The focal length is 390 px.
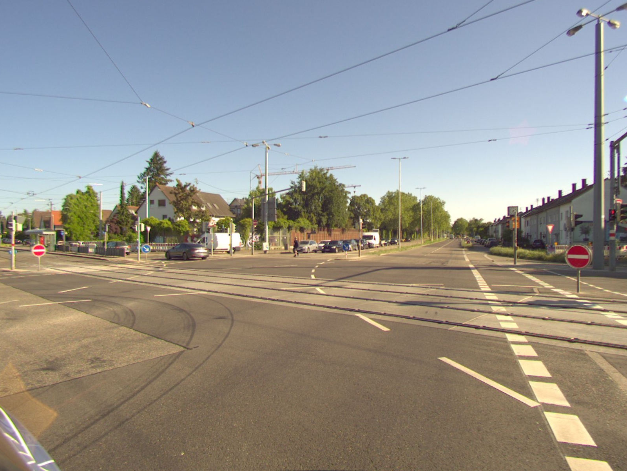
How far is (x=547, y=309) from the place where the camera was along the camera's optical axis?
25.6 feet

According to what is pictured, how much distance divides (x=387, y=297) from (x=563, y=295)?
446cm

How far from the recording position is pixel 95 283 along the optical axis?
15664 millimetres

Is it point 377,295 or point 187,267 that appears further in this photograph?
point 187,267

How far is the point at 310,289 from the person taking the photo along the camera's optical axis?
12.3 metres

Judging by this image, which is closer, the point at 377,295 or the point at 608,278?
the point at 377,295

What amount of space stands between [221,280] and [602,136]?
2010cm

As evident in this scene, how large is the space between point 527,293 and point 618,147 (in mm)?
12945

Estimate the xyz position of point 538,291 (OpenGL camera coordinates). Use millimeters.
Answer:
(6302, -1507, -10765)

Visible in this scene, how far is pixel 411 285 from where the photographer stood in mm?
12633

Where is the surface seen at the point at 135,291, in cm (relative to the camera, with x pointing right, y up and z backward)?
(-564, -173, -1257)

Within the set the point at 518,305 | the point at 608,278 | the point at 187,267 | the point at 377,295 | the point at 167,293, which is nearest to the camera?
the point at 518,305

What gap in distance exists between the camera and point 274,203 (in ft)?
147

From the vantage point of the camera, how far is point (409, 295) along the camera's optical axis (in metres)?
10.2

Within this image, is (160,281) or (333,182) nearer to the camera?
(160,281)

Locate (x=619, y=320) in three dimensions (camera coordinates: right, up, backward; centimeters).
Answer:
(525, -141, -657)

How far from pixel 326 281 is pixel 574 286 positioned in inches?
319

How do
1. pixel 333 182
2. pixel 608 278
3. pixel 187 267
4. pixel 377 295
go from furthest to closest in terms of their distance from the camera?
pixel 333 182, pixel 187 267, pixel 608 278, pixel 377 295

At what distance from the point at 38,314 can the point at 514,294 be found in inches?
444

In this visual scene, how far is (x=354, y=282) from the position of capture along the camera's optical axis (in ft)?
45.9

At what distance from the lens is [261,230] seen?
5465 centimetres

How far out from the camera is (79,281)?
16715 mm

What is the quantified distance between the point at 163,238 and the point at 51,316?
158 ft
